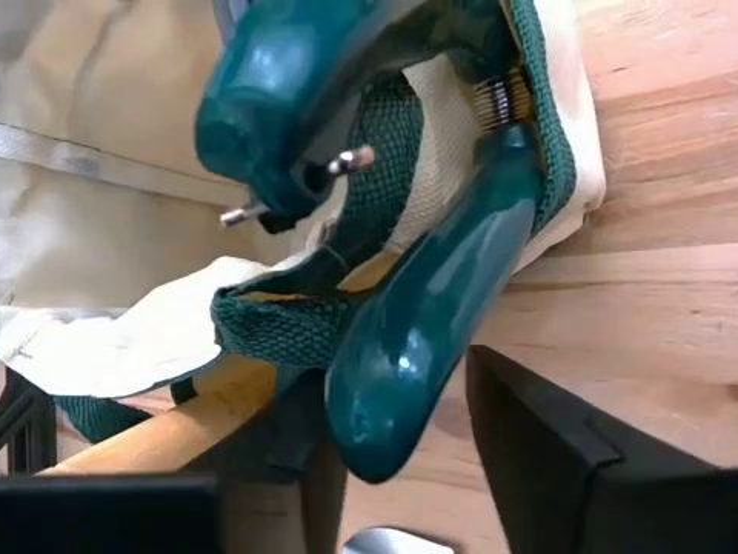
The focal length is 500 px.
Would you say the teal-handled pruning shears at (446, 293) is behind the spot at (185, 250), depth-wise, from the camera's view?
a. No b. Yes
a
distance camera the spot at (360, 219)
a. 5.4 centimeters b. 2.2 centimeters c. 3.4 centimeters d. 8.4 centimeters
d
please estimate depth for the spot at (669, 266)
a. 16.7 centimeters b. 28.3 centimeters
a
